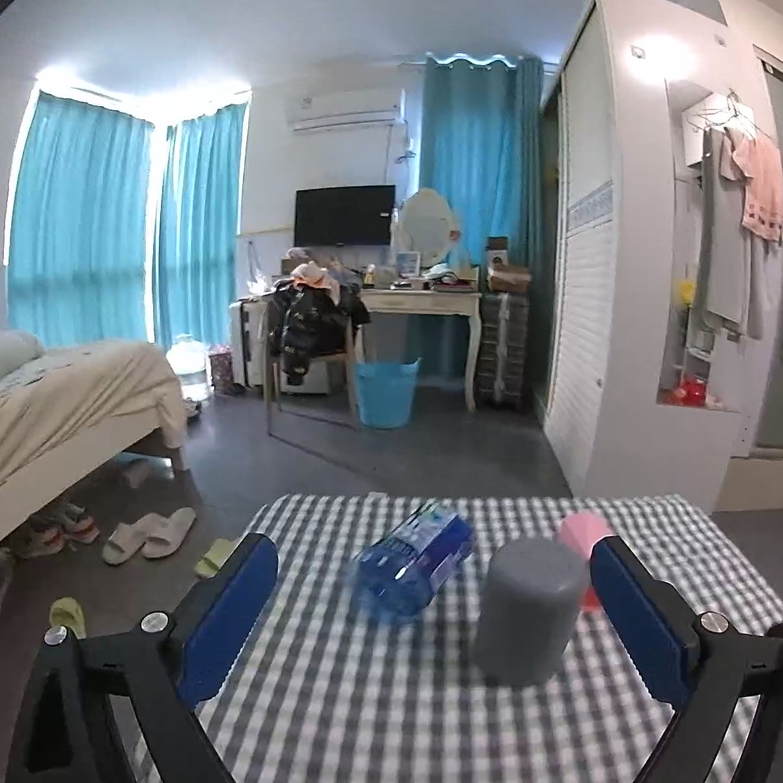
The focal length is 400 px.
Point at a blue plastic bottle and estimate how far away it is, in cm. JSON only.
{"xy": [409, 564], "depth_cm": 29.5}
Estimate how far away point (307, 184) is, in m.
2.444
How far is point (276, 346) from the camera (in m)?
1.740
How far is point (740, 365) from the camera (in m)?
1.228
